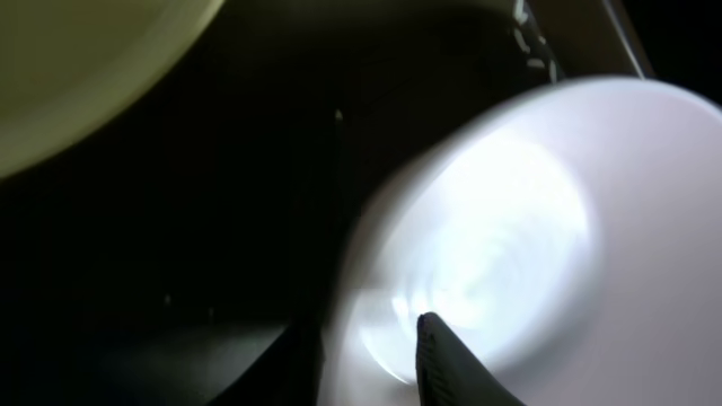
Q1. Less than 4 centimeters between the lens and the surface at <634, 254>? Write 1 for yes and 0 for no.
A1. 0

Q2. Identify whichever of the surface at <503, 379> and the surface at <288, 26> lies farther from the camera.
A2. the surface at <503, 379>

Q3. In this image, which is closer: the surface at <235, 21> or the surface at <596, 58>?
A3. the surface at <235, 21>

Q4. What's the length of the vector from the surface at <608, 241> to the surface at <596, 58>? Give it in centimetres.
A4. approx. 6.0 centimeters

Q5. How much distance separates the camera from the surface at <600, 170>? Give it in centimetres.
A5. approx. 10.8 centimeters

